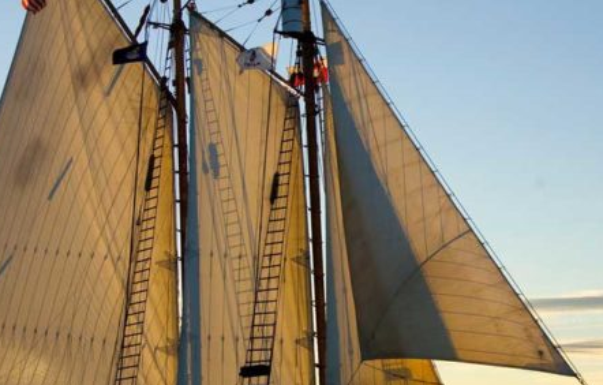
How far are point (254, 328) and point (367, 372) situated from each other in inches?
218

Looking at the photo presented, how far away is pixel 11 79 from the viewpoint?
50.0m

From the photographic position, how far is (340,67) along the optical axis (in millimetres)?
40172

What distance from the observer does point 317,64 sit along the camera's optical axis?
4362 cm

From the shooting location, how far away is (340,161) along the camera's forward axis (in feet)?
129

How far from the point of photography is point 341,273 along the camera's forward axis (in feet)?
130

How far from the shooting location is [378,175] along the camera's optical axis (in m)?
38.4

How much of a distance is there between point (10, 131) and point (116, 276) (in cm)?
734

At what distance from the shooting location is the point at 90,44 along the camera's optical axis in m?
49.0

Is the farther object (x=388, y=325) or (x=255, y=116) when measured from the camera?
(x=255, y=116)

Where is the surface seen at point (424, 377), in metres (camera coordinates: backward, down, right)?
(-39.82, 6.03, 4.03)

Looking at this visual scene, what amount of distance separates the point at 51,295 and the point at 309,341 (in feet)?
35.9

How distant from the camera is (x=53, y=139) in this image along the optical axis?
1915 inches

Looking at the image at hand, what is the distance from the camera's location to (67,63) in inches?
1930

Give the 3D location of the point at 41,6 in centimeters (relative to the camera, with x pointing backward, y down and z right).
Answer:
(-5000, -751, -1046)

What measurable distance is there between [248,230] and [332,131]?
20.2 feet

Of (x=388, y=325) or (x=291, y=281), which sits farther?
(x=291, y=281)

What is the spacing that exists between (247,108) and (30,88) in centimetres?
980

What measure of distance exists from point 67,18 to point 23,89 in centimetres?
334

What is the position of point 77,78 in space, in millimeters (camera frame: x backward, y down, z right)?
(-48873, -4495, -8847)
